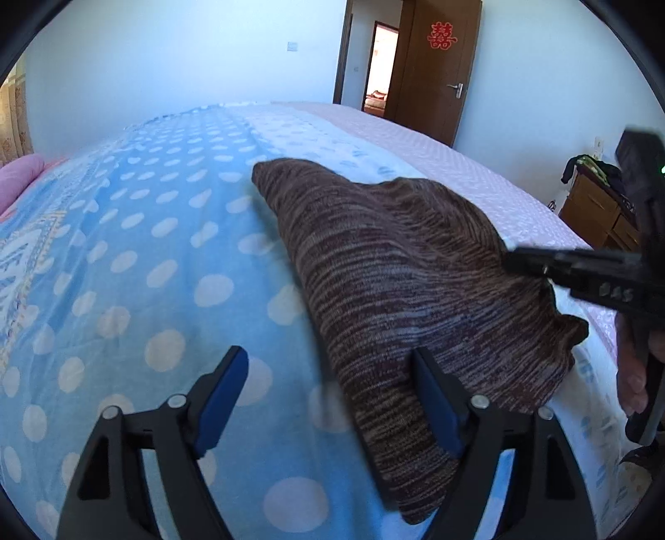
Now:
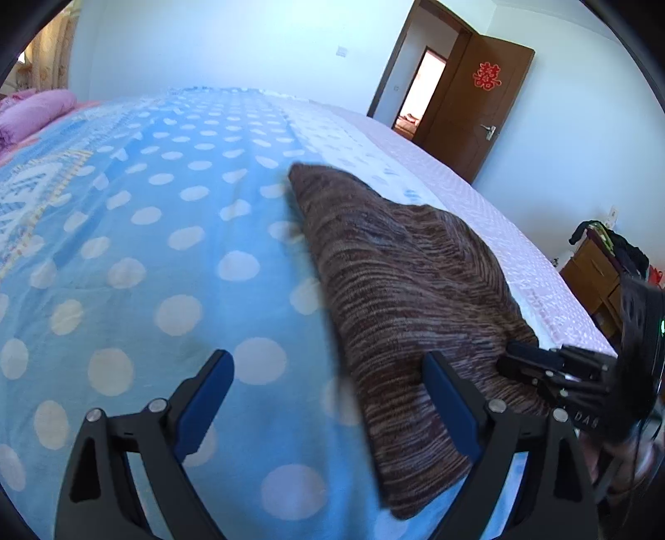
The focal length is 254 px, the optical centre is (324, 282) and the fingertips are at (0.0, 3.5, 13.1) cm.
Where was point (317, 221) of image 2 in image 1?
[288, 217]
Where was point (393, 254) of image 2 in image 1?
[371, 233]
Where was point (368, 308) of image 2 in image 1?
[342, 307]
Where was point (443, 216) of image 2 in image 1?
[419, 185]
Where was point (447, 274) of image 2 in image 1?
[435, 245]
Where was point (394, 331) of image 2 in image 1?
[372, 332]
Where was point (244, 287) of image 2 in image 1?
[221, 310]
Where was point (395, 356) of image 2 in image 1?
[374, 360]
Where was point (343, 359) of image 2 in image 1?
[327, 364]
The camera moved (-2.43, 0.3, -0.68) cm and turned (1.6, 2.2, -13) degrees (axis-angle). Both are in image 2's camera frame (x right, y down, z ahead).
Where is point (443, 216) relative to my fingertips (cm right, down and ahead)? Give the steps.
Same point in image 1: (419, 185)
Lens distortion: too large to triangulate
Estimated depth ~ 24.8 cm
Right of the camera ~ 12.9 cm
Down from the camera ~ -7.2 cm
From the fingertips = (right, down, depth) - fingertips = (12.9, -7.2, 24.8) - (0.0, 3.5, 13.1) = (12.9, -10.7, 11.7) cm
Would the fingertips close on that exact spot? no
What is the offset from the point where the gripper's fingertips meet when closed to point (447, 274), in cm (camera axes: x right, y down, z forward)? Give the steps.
Same point in image 1: (435, 245)
Lens distortion: too large to triangulate
Estimated depth ~ 19.6 cm
Right of the camera ~ 10.4 cm
Down from the camera ~ -0.7 cm
From the fingertips = (right, down, depth) - fingertips = (10.4, -0.7, 19.6) - (0.0, 3.5, 13.1) = (10.4, -4.2, 6.5) cm
Would the fingertips close on that exact spot? no
